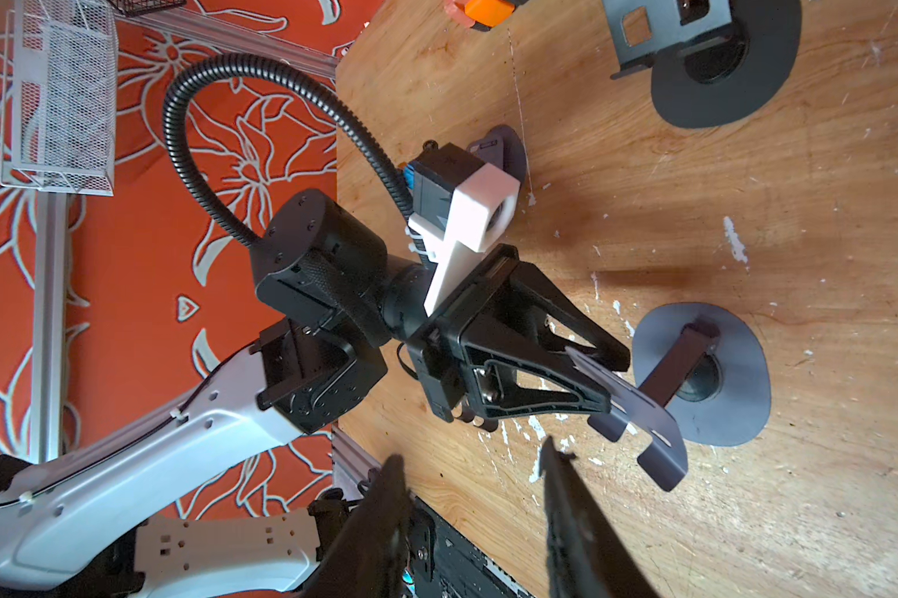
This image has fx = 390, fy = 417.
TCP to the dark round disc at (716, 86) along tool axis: 20 centimeters
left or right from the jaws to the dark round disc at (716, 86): right
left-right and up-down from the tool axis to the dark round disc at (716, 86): right 15 centimeters, up 7 centimeters
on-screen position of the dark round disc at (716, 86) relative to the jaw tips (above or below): above
